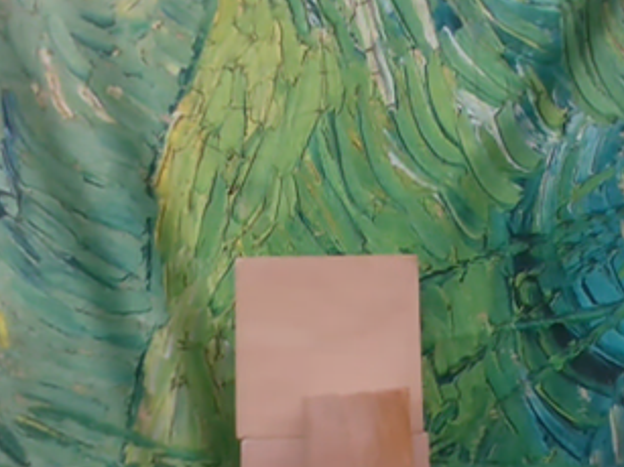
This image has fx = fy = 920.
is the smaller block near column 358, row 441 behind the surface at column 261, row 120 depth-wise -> nope
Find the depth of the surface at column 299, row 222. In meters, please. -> 0.365 m
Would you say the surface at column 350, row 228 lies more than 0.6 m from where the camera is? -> nope
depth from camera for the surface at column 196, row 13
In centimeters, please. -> 37.7 cm
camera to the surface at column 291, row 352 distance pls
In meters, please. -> 0.300 m
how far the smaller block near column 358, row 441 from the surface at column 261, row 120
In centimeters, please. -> 15.2 cm
